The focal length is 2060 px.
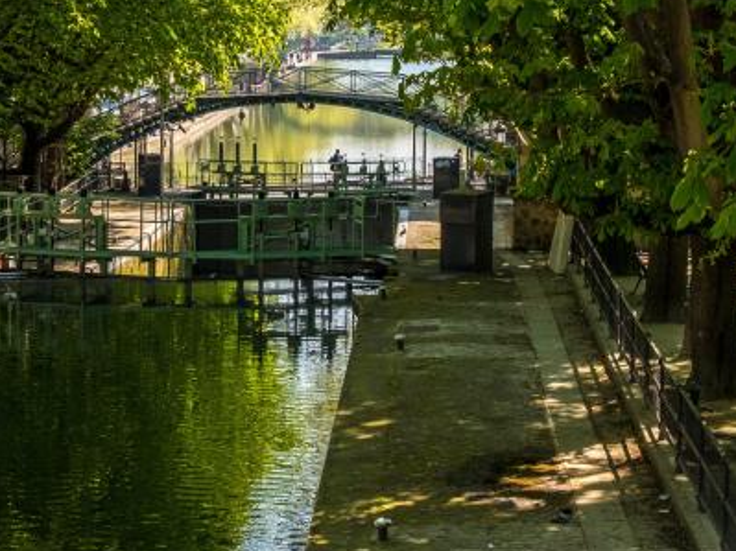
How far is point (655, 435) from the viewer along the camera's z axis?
25096 mm

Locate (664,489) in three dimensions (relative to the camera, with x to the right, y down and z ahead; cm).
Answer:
(325, 234, 2300)

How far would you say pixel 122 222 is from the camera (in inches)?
2137

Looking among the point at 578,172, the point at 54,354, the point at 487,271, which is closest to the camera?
the point at 578,172

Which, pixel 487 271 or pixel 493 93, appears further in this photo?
pixel 487 271

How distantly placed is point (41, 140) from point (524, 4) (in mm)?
37552

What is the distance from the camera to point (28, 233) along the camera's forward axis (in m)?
47.1

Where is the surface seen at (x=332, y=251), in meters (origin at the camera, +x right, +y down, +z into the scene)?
(-0.74, -0.51, 43.79)

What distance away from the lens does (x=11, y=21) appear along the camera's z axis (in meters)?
47.6

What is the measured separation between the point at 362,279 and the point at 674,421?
22.4 meters

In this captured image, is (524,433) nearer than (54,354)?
Yes

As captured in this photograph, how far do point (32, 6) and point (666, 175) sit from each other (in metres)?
25.9

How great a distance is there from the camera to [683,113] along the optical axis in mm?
20136

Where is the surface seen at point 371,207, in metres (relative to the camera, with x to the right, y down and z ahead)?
(0.09, -1.61, 48.55)

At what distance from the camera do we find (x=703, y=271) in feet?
88.0

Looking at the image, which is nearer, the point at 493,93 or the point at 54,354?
the point at 493,93

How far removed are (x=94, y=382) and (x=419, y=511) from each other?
11.0m

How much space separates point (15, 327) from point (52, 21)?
1044 centimetres

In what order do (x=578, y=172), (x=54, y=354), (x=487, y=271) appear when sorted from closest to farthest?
(x=578, y=172), (x=54, y=354), (x=487, y=271)

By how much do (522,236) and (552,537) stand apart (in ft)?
95.1

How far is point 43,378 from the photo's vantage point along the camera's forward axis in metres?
32.5

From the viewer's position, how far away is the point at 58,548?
22.0m

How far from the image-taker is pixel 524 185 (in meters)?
27.3
